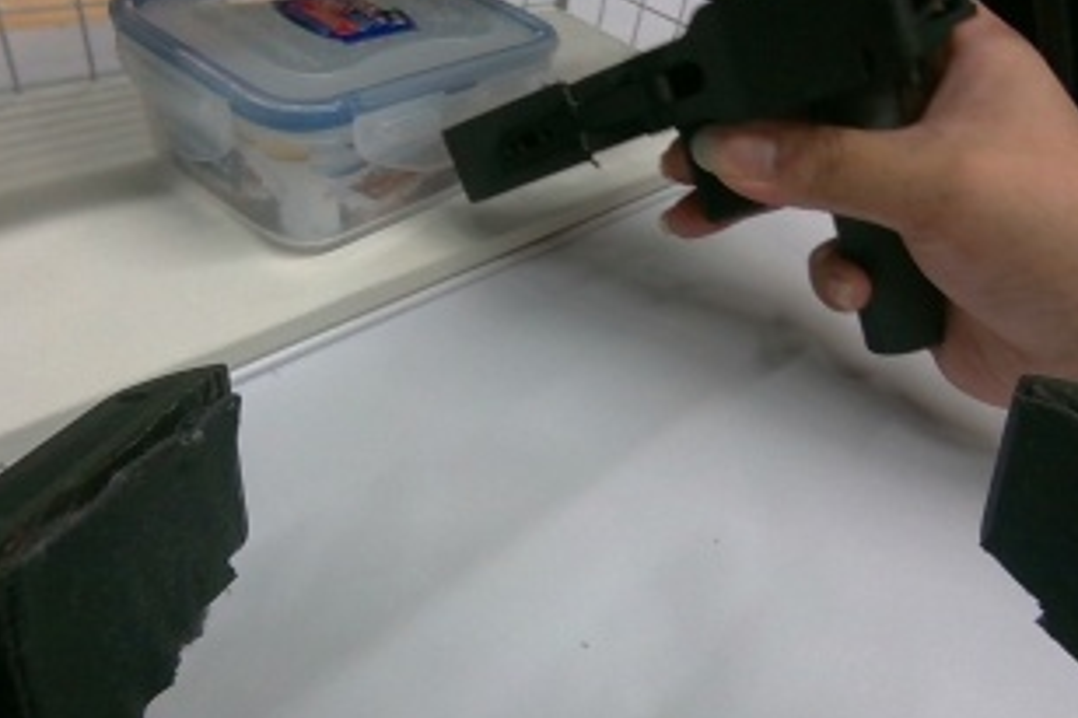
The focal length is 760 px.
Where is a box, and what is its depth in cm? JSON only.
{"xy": [309, 68], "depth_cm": 21.5}
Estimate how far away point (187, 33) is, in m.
0.217
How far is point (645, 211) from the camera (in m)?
0.317
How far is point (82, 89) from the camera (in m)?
0.281
